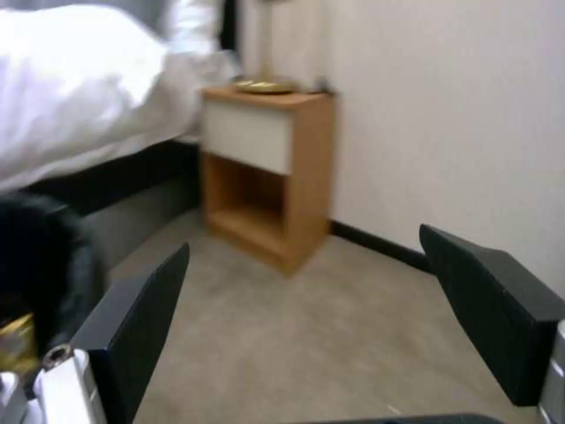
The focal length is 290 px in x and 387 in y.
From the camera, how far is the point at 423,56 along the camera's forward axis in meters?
0.880

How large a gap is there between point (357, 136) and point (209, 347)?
0.725 m

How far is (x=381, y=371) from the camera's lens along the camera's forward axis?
0.705 metres

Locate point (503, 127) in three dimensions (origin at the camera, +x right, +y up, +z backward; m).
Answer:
(0.624, 0.171, -0.806)

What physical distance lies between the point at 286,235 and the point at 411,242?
0.458 metres

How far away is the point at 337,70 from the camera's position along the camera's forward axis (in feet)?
3.419

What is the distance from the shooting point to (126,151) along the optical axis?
2.800 feet

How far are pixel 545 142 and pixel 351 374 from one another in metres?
0.690

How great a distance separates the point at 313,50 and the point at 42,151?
2.824ft

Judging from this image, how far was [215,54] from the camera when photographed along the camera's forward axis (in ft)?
3.735

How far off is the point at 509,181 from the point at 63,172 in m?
1.218

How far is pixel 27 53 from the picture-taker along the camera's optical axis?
2.164 feet

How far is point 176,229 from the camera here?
119.0 centimetres

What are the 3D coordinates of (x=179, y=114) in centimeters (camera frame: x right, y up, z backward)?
(-32.6, 22.5, -92.3)

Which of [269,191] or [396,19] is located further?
[269,191]

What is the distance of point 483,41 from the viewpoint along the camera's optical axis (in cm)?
78.9

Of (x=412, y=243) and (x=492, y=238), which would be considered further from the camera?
(x=412, y=243)

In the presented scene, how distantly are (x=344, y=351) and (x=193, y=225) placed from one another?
2.456 feet

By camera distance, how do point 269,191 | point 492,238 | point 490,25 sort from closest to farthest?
point 490,25, point 492,238, point 269,191

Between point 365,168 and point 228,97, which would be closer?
point 228,97

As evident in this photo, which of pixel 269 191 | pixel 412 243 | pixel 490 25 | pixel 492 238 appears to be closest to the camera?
pixel 490 25

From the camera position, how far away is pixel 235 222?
112.1cm

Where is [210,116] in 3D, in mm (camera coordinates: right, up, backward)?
(-240, 234, -981)
